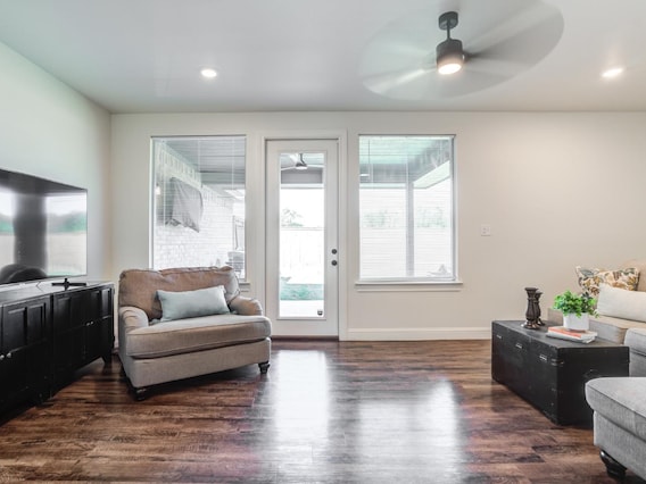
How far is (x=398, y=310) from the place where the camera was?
364cm

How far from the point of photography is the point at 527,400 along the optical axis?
2227 mm

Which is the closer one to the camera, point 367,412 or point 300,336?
point 367,412

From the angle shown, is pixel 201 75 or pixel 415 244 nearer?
pixel 201 75

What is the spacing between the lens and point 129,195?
3.53 m

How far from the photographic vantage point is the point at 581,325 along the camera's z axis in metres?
2.10

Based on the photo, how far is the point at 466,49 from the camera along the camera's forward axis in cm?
238

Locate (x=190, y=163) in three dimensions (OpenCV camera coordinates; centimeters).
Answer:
(-149, -88, 367)

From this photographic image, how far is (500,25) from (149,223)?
11.5 ft

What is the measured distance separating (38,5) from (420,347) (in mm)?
3907

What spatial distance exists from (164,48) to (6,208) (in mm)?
1503

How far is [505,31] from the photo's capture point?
2.22m

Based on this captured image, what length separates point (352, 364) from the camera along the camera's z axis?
9.43 feet

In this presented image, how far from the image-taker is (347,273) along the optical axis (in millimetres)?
3599

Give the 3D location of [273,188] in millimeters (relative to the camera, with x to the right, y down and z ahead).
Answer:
(-547, -591, 3635)

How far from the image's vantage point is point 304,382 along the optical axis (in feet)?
8.10

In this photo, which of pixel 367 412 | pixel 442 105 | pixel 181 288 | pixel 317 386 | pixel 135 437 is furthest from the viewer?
pixel 442 105

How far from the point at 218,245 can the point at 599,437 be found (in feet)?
10.8

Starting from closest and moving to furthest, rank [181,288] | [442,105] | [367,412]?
[367,412] < [181,288] < [442,105]

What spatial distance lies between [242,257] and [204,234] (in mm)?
500

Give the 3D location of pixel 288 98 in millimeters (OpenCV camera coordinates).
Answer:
(-344, -1406, 3252)

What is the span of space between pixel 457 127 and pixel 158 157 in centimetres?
330

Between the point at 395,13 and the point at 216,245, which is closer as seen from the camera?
the point at 395,13
